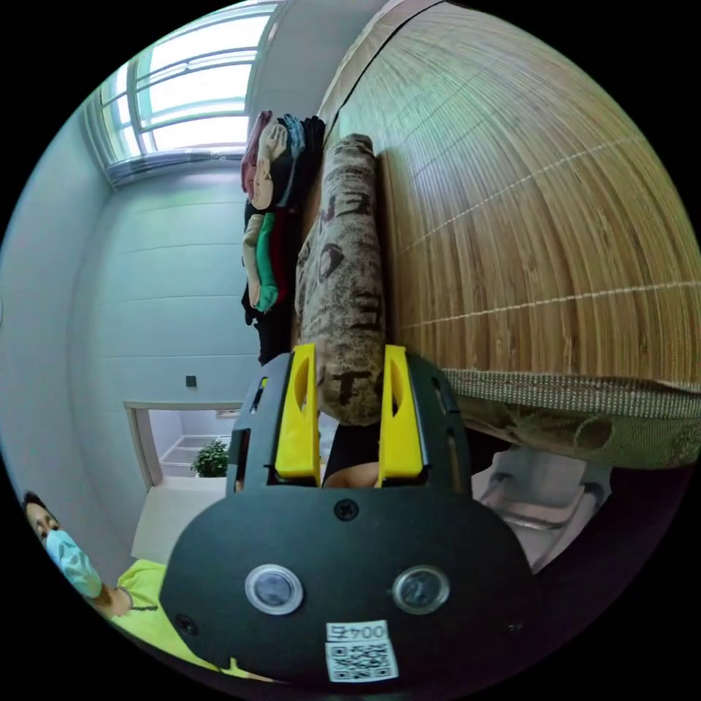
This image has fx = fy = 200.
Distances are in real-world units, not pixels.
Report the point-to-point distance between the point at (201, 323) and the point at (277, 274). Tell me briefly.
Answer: Straight line: 1.614 m.
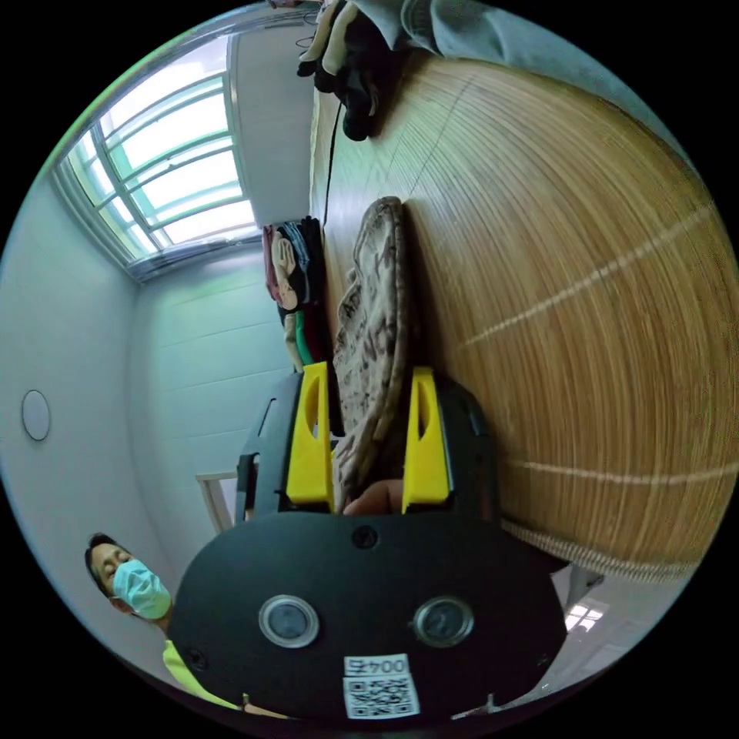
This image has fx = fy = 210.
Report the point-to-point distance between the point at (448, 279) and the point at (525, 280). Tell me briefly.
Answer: Straight line: 0.072 m.
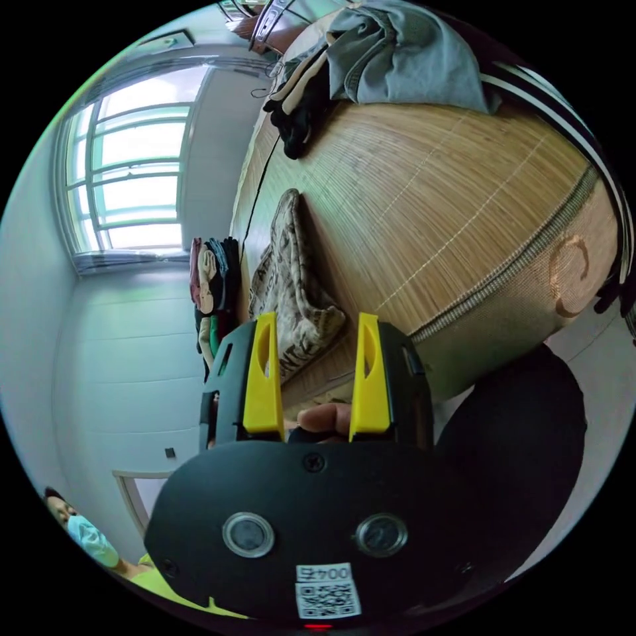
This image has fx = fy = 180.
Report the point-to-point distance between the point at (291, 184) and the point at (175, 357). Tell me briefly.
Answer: Straight line: 2.702 m.
